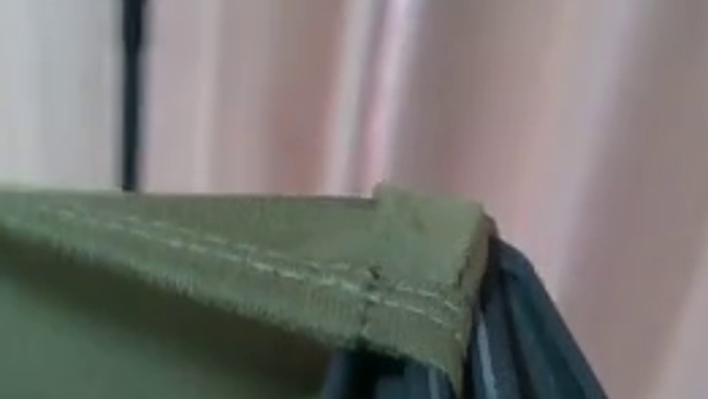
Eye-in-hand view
### Checking: how far is point column 212, row 9 from my camera right now? No need to be exact.
~77 centimeters.

### From the camera, how far is point column 676, row 305? No need to be exact.
~65 centimeters.

### Is point column 435, row 71 more in the foreground than point column 676, row 12? (Y/N)
N.

### I'm wondering how far point column 676, row 12 is from point column 676, row 305. No need to be exact.
~22 centimeters.

